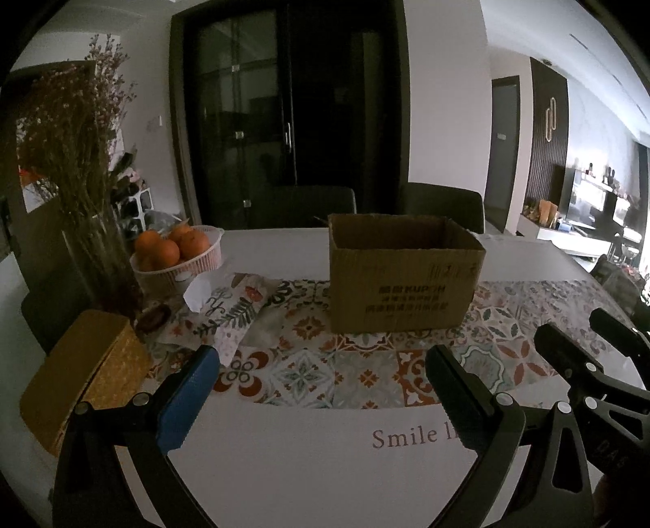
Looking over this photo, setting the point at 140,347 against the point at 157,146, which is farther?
the point at 157,146

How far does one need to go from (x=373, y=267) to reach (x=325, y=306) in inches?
6.32

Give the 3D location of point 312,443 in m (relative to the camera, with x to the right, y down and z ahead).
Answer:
(-0.012, 0.194, 0.244)

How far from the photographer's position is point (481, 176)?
1.352m

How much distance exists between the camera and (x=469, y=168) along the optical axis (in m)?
1.333

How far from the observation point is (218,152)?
4.858ft

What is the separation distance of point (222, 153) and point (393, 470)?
6.016 ft

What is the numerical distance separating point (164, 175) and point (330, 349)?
1794 millimetres

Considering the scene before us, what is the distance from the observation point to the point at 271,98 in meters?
1.277

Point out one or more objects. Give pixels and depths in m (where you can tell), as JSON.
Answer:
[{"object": "open-topped cardboard box", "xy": [402, 284], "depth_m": 0.337}, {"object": "yellow woven box", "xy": [89, 366]}, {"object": "floral tissue pouch", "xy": [240, 309], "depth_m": 0.382}]

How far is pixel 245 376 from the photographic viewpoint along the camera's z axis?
1.073 feet

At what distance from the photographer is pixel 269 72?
46.30 inches

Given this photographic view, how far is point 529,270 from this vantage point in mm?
527

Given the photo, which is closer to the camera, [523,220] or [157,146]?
[157,146]

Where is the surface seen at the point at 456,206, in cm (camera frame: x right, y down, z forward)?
(53.2, -27.5, 86.4)

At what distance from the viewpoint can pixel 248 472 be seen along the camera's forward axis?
0.208 m

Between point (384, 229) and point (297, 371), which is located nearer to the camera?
point (297, 371)

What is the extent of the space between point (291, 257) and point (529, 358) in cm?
56.8
